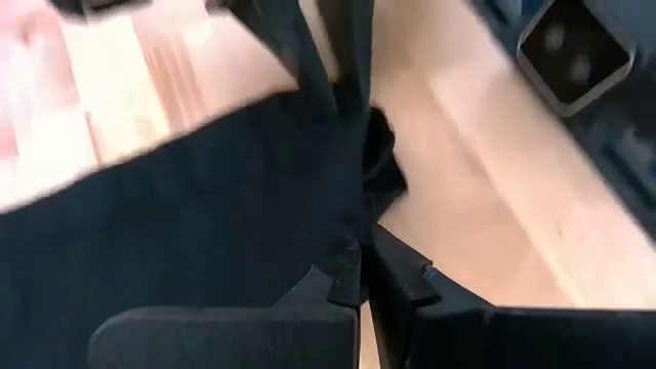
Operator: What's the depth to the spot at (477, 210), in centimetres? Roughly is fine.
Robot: Somewhere near 16cm.
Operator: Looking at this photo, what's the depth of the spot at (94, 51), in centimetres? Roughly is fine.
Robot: Looks like 21cm.
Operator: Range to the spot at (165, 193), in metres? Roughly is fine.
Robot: It's 0.18m away.
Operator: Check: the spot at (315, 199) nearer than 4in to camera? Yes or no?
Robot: no
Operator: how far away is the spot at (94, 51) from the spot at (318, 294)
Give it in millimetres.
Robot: About 241mm, straight-line.
